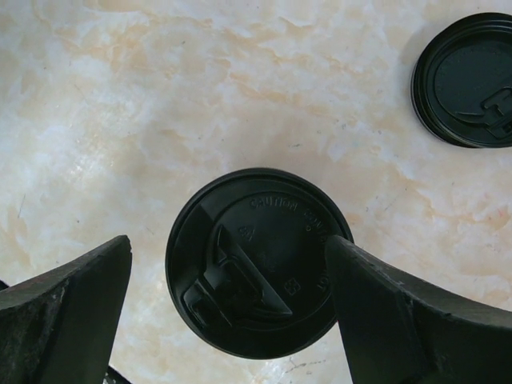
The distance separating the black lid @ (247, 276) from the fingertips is 1.7 cm.
